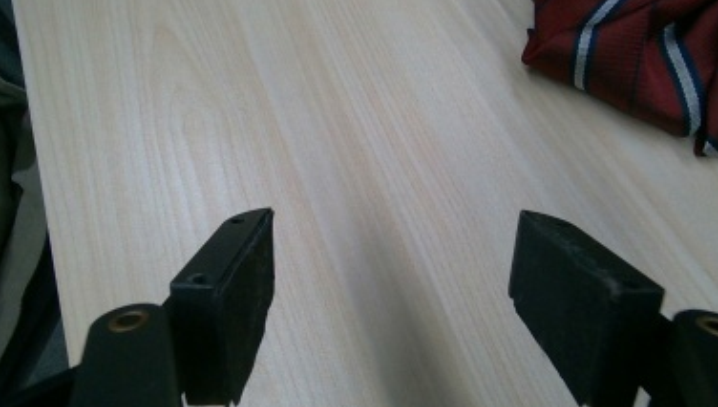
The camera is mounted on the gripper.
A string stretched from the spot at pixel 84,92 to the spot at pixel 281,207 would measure 11 cm.
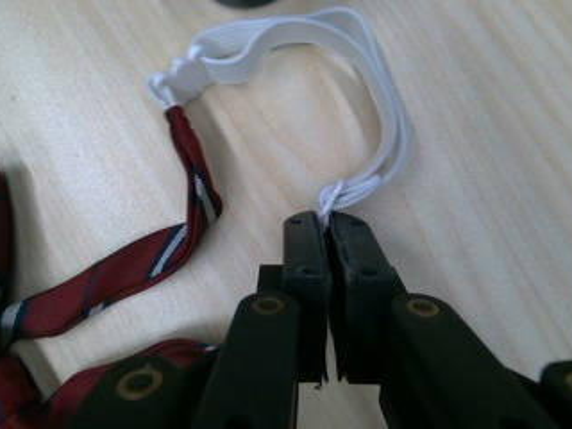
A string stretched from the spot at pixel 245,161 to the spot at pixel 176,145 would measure 2 cm.
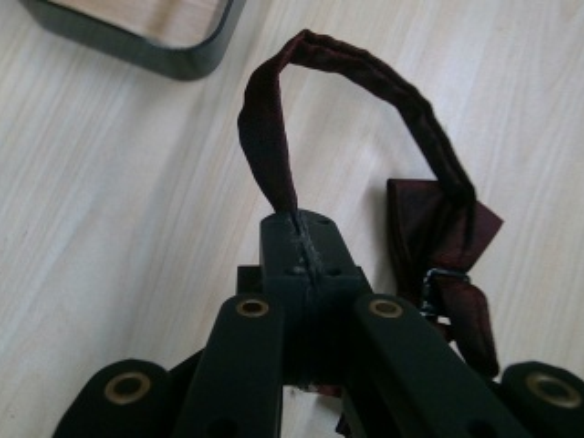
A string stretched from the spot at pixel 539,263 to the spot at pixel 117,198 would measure 21 cm.
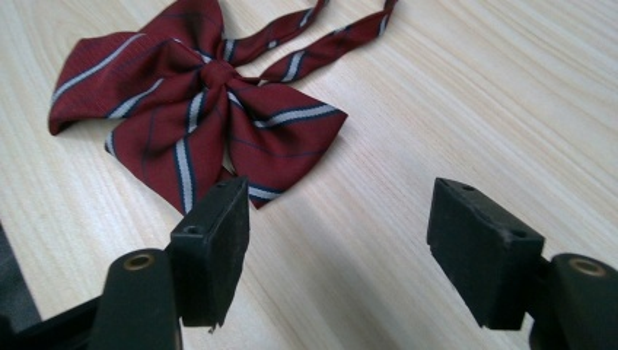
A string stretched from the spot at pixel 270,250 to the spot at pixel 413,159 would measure 8 cm.
